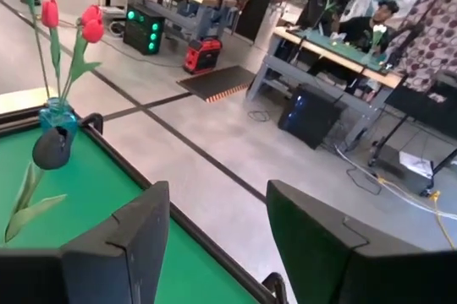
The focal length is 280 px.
how far to strafe and how far to raise or lower to aim at the green leaf seen at (25,214)
Answer: Left 17.7 centimetres; down 10.4 centimetres
In the approach direction, what's the distance between the fingertips and the green leaf seen at (25,214)?
Answer: Roughly 14.1 centimetres
